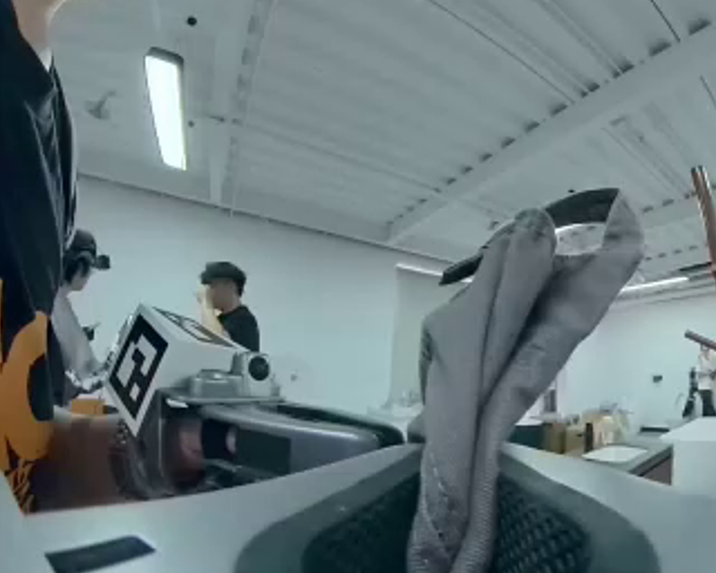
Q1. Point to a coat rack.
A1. Not in the image

Q2. Find the depth of the cap at (500, 379).
A2. 0.09 meters

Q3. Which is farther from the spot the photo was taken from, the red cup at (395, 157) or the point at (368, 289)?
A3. No red cup visible

